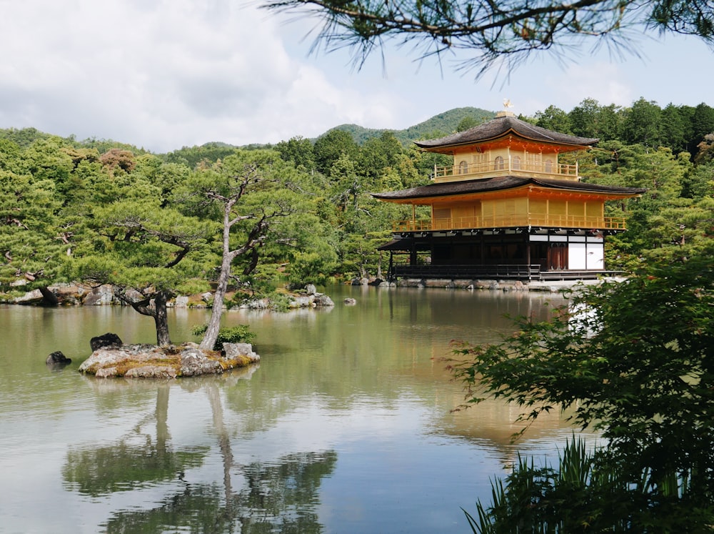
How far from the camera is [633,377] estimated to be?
5035 mm

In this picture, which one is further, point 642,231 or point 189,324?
point 642,231

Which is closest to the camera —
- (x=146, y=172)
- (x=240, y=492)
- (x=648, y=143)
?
(x=240, y=492)

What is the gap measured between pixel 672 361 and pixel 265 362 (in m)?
10.1

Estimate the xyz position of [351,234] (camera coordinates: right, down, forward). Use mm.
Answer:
(-314, -1925, 41875)

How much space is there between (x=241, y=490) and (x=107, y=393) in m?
5.36

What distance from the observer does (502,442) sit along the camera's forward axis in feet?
27.0

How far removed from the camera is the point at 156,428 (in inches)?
359

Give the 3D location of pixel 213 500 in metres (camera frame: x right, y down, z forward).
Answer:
(-1.29, 2.10, 6.42)

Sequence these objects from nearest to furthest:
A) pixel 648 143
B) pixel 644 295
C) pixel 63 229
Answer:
pixel 644 295, pixel 63 229, pixel 648 143

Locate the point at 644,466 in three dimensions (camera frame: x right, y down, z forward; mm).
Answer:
(1993, 1382, 4957)

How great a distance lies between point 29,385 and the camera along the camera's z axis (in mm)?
11867

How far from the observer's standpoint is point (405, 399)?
10672 millimetres

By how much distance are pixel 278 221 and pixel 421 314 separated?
1016 cm

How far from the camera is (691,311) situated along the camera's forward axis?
4.86 metres

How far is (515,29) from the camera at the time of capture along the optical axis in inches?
179

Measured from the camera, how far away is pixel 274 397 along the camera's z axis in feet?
35.7

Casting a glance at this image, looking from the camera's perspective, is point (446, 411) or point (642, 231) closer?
point (446, 411)

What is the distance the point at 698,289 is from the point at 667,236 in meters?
31.5

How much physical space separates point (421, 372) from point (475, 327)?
6729 millimetres

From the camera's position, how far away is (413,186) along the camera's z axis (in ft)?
202

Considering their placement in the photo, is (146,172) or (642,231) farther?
(146,172)

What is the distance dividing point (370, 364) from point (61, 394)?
556 centimetres
